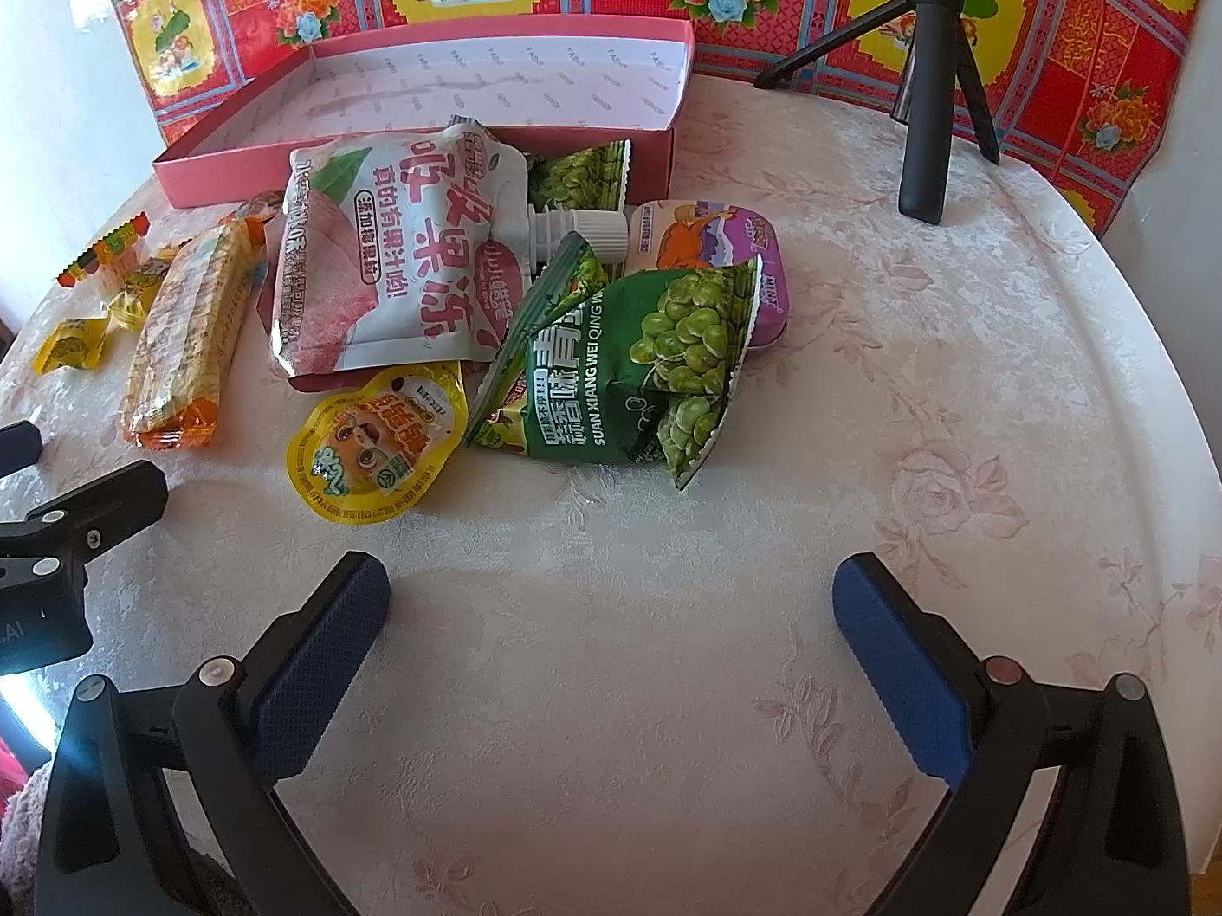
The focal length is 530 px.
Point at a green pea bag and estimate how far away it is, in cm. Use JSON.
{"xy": [604, 372], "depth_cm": 11.1}
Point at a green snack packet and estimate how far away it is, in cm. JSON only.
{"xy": [585, 181], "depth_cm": 15.7}
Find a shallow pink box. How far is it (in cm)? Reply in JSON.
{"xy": [556, 83], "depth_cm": 26.1}
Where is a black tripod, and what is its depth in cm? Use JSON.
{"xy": [936, 1], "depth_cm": 16.5}
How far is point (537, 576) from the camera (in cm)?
11.2
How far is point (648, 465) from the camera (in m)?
0.128
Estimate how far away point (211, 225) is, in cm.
19.6
